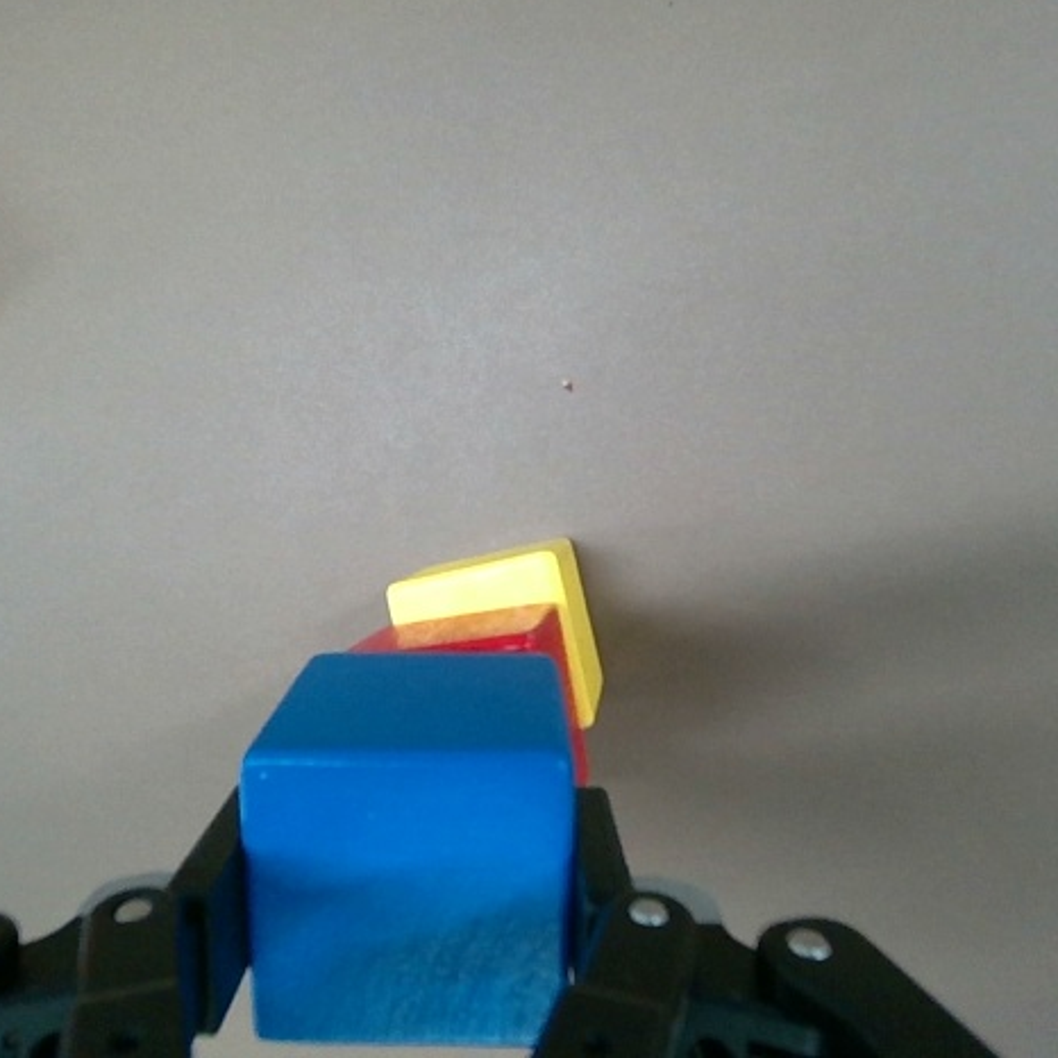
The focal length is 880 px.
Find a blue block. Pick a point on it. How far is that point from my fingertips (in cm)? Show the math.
Where the fingertips would meet: pixel (424, 836), depth ≈ 16.4 cm
Blue block: pixel (409, 843), depth ≈ 13.3 cm
Forward = object depth - fingertip depth = 13.3 - 16.4 = -3.1 cm
Right of the fingertips ≈ 0.0 cm
Down from the fingertips ≈ -1.0 cm
Distance = sqrt(forward^2 + right^2 + down^2) = sqrt((-3.1)^2 + 0.0^2 + (-1.0)^2) = 3.3 cm
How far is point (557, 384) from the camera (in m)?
0.284
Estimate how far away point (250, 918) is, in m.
0.134
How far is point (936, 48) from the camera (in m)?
0.259
